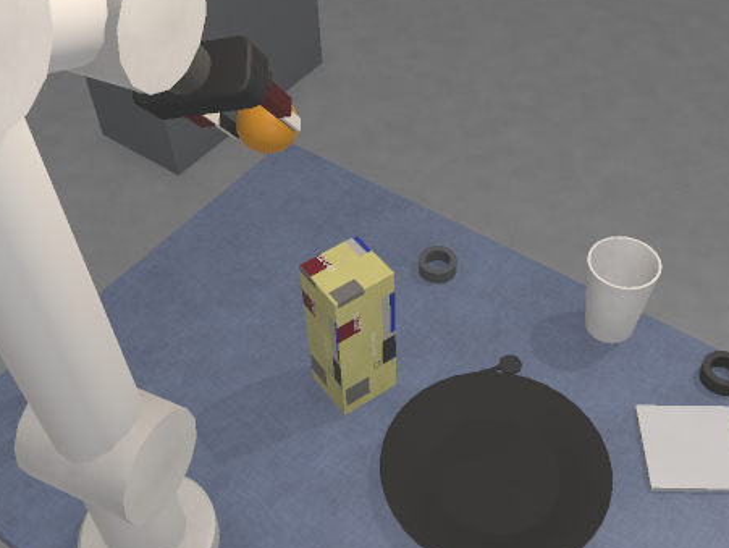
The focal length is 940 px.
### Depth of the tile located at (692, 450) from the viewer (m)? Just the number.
1.01

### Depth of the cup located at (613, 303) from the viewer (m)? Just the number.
1.05

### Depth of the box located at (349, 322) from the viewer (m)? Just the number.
0.95

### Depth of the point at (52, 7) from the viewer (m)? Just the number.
0.55

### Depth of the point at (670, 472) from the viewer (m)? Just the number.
0.99

